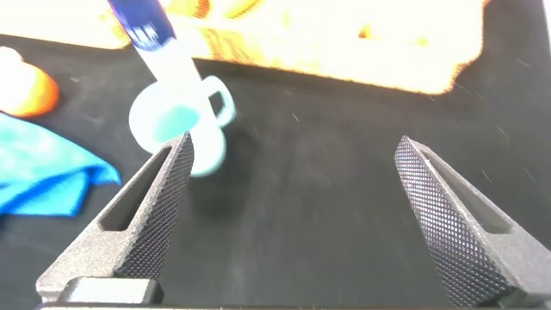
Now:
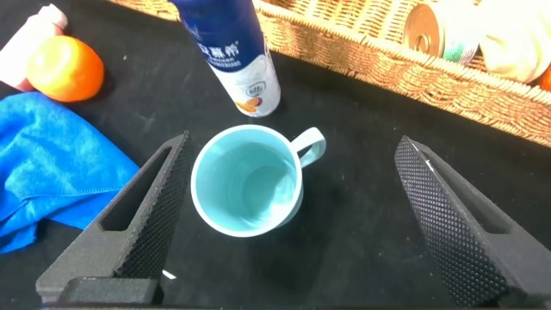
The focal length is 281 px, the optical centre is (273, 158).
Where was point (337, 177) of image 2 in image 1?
[252, 132]
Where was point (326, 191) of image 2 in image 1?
[245, 143]
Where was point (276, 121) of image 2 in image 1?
hidden
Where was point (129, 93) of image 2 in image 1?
[80, 104]
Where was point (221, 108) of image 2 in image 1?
hidden
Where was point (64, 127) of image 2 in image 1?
[23, 133]
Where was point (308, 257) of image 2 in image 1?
[238, 193]
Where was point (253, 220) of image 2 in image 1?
hidden
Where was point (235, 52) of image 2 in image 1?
[153, 33]
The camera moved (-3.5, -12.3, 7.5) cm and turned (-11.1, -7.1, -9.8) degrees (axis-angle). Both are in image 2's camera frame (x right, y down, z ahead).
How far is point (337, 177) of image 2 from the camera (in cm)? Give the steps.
Match in image 1: (252, 132)
Lens distortion: small
Corrected for the turn = (252, 132) rotated by (11.1, 7.1, 9.8) degrees = (296, 75)
Disparity in y = 75 - 177 = -102 px
Pixels from centre = 75 - 158 = -83 px
Depth = (focal length · move down - pixels from centre · move ahead) / disparity = (281 · (-12.3) - (-83) · 7.5) / (-102) = (-3456.3 - (-622.5)) / (-102) = -2833.8 / (-102) = 27.8 cm
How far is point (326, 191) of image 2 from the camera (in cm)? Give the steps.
Match in image 1: (245, 143)
Lens distortion: small
Corrected for the turn = (245, 143) rotated by (11.1, 7.1, 9.8) degrees = (287, 86)
Disparity in y = 86 - 191 = -105 px
Pixels from centre = 86 - 158 = -72 px
Depth = (focal length · move down - pixels from centre · move ahead) / disparity = (281 · (-12.3) - (-72) · 7.5) / (-105) = (-3456.3 - (-540)) / (-105) = -2916.3 / (-105) = 27.8 cm
